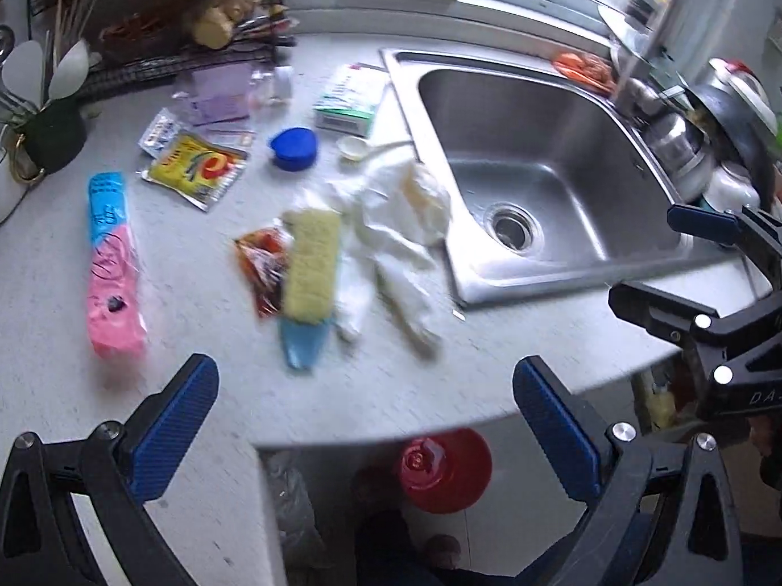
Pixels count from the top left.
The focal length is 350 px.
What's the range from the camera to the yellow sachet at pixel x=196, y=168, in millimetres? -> about 309 millimetres
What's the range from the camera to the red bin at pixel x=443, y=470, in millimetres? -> about 793 millimetres
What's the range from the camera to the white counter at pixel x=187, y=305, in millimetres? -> about 245 millimetres
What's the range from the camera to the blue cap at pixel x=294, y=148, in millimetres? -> about 310 millimetres
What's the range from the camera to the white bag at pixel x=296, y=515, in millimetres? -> about 617 millimetres
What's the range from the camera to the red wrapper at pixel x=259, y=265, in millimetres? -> about 259 millimetres
